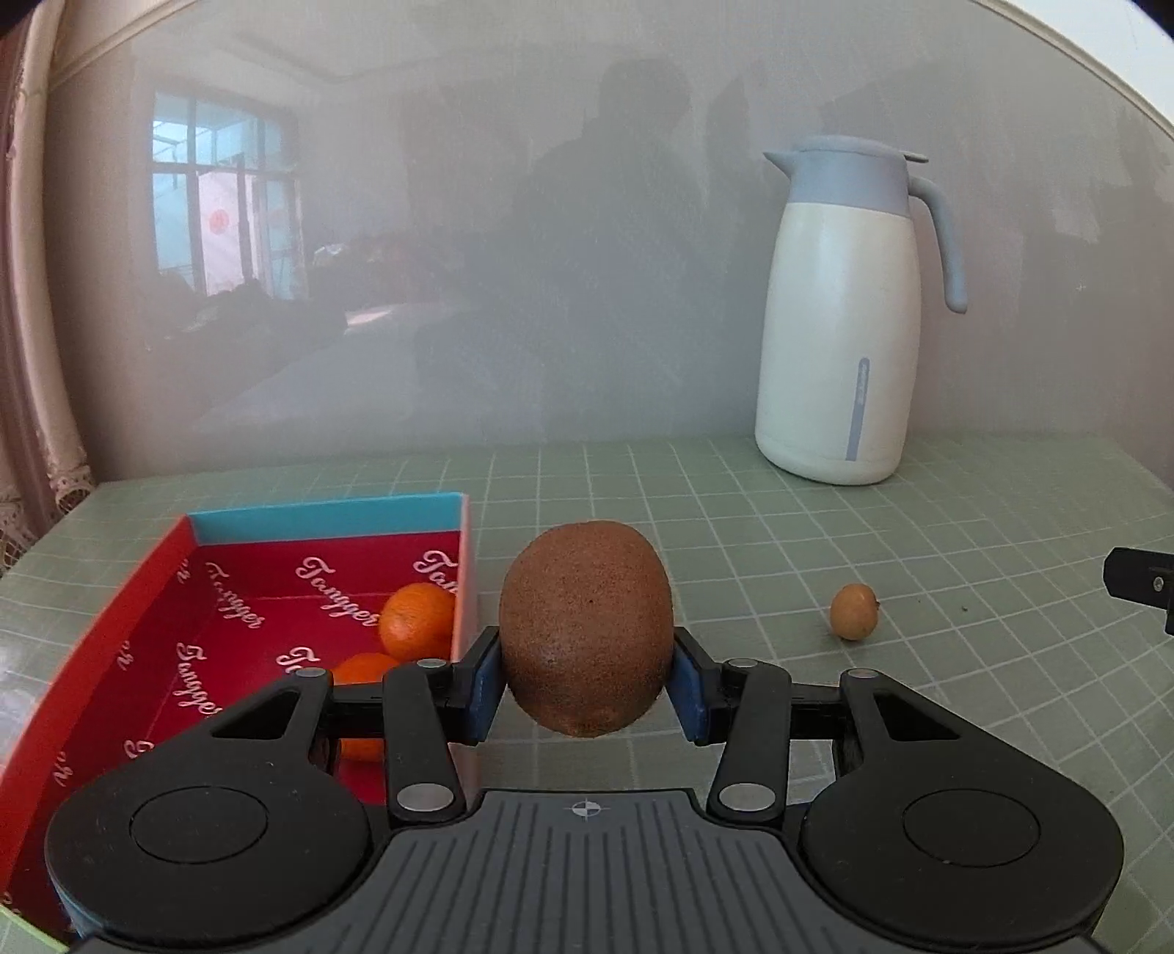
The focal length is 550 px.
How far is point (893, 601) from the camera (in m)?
0.260
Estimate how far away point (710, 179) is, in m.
0.388
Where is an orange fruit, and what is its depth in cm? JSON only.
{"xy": [417, 614], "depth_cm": 21.0}
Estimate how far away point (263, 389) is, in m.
0.445
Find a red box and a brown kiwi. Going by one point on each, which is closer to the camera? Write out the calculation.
Red box: at (242, 597), depth ≈ 26.2 cm
Brown kiwi: at (585, 617), depth ≈ 11.7 cm
Compare the depths: 11.7 < 26.2
Closer to the camera: brown kiwi
